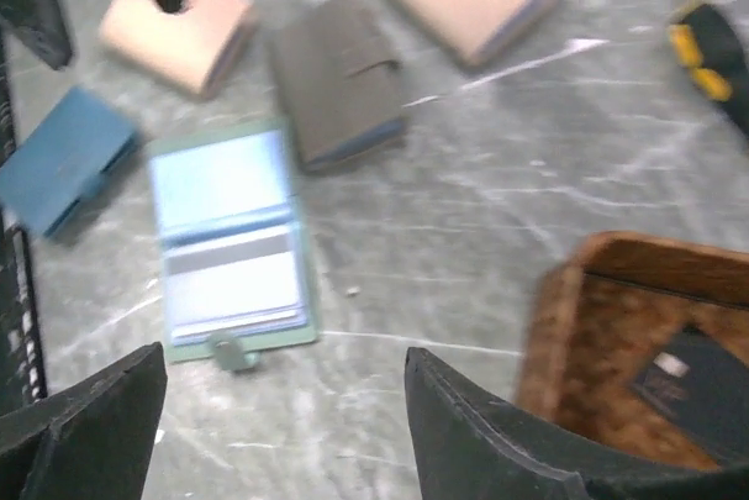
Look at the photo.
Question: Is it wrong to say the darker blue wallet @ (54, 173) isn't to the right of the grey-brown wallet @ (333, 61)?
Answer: no

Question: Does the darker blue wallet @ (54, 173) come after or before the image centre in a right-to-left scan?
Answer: after

